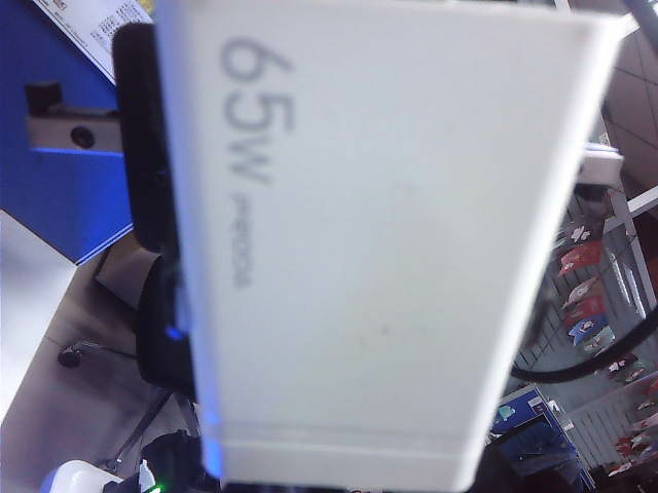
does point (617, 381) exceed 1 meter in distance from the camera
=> yes
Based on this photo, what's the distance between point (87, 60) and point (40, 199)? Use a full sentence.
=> From point (87, 60) to point (40, 199) it is 0.21 meters.
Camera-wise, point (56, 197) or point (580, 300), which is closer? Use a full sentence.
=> Of point (56, 197) and point (580, 300), the camera is closer to point (56, 197).
